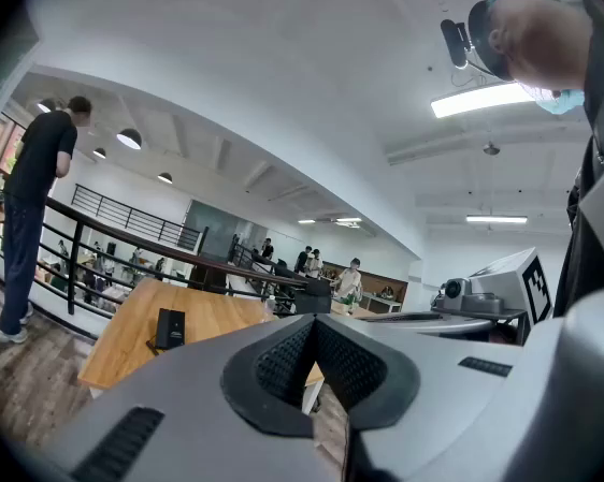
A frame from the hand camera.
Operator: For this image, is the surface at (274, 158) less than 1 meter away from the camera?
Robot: No.
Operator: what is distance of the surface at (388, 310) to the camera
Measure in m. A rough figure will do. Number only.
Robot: 4.1
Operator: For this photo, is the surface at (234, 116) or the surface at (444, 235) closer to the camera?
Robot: surface at (234, 116)
